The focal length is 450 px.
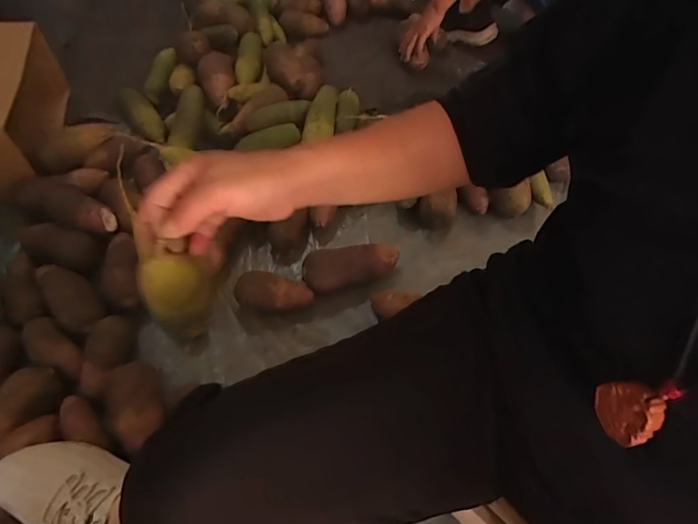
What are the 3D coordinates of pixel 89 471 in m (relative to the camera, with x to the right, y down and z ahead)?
(-0.317, 0.256, 0.548)

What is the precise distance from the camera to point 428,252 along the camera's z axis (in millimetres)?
881

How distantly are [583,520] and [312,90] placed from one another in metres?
0.997

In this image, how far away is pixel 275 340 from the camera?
76.5 centimetres

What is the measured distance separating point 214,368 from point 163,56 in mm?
815

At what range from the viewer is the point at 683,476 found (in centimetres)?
23.7

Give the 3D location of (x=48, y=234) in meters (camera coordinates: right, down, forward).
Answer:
(-0.538, -0.049, 0.803)

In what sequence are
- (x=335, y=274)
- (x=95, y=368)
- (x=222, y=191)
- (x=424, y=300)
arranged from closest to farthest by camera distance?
(x=222, y=191) < (x=424, y=300) < (x=95, y=368) < (x=335, y=274)

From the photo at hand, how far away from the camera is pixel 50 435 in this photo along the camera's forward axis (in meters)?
0.619

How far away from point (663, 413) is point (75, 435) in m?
0.660

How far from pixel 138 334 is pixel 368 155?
0.542 meters

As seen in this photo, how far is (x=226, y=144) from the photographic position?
94.3 cm

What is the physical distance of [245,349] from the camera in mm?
753

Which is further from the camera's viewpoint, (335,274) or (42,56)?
(42,56)

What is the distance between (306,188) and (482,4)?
124.4 cm

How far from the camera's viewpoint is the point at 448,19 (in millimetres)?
1272

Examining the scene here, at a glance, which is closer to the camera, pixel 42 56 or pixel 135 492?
pixel 135 492

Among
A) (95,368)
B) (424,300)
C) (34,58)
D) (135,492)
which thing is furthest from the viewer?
(34,58)

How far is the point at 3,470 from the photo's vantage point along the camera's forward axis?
529mm

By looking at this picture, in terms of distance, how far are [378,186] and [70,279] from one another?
0.605 m

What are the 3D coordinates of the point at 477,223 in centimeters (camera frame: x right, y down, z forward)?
(27.0, -8.1, 93.9)

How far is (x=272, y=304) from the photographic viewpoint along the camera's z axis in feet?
2.512

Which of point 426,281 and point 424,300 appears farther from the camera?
point 426,281
